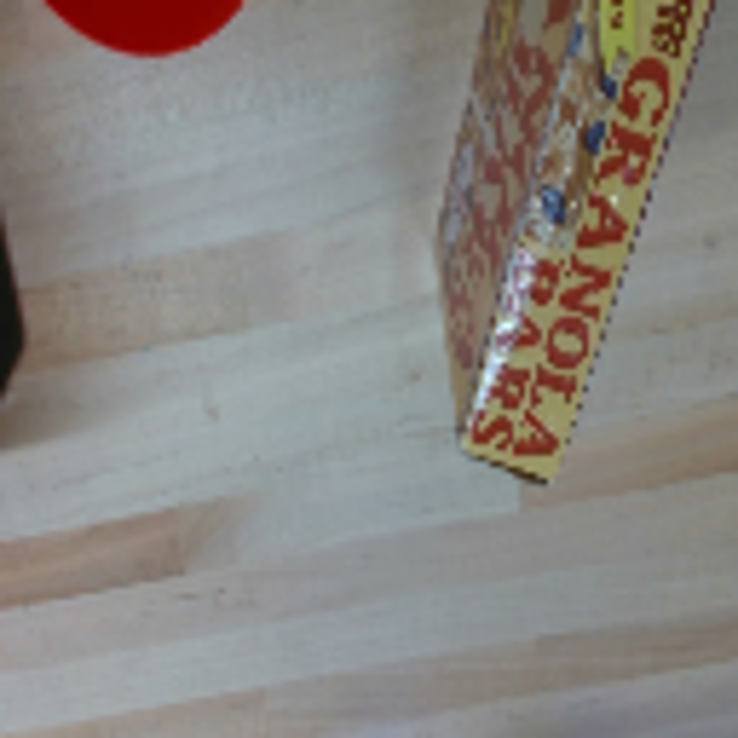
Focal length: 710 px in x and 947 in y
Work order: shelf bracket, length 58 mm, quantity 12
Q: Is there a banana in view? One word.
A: No
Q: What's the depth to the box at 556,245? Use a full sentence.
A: Measured from the camera, the box at 556,245 is 223 millimeters away.
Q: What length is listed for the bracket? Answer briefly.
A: 58 mm
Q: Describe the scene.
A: A box of granola bars with red lettering on a yellow side lies on a pale wooden surface made of strips. Part of a rounded red shape shows at the top left, and a dark object is cut off at the left edge.
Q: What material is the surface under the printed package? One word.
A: Wood
